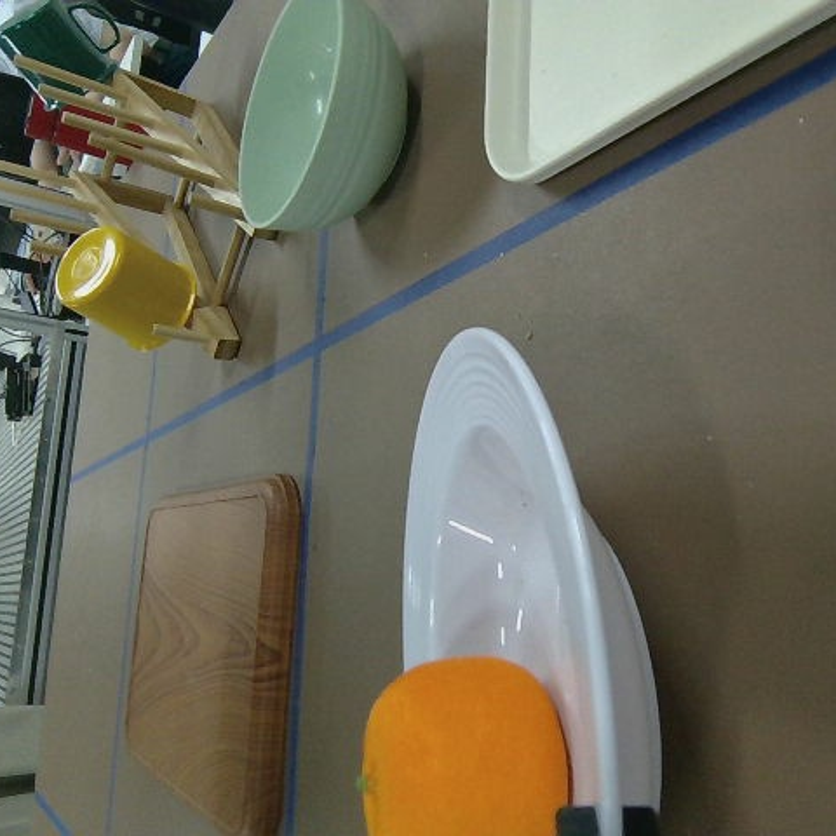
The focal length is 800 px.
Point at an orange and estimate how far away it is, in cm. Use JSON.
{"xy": [465, 751], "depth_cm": 20.5}
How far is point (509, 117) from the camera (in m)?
0.342
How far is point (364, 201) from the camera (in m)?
0.428
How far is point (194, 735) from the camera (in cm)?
52.8
